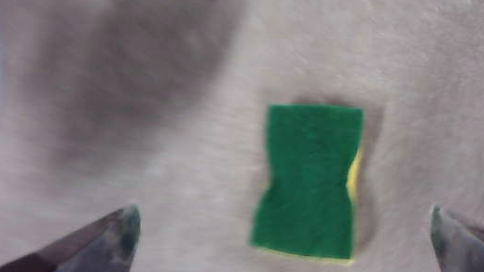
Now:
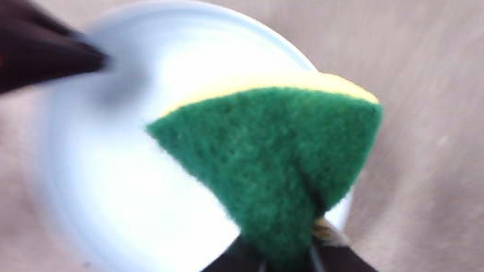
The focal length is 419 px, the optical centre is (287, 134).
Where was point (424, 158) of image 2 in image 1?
[257, 3]
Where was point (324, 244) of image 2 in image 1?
on the gripper
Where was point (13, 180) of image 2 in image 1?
out of view
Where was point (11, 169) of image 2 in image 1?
out of view
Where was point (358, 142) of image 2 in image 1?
moved
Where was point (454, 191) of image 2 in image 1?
[288, 28]
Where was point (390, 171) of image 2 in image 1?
[225, 28]
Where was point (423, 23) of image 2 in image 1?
out of view
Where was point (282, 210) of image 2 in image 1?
moved
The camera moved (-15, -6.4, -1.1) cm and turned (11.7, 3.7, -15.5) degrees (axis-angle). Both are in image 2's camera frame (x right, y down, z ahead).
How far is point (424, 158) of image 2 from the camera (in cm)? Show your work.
Match in image 1: (257, 3)
Lens distortion: small
Corrected for the turn = (257, 3) rotated by (-11.7, -3.7, 15.5) degrees = (255, 85)
Shift in x = 255 - 424 = -169 px
Pixels from centre = 255 - 287 = -32 px
Depth = (focal length * move right - pixels from centre * move ahead) / shift = (419 * (-15) - (-32) * (-1.1)) / (-169) = (-6285 - 35.2) / (-169) = -6320.2 / (-169) = 37.4 cm
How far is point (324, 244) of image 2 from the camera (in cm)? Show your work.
Match in image 1: it moves with the camera, so can't triangulate
Depth: about 10.2 cm
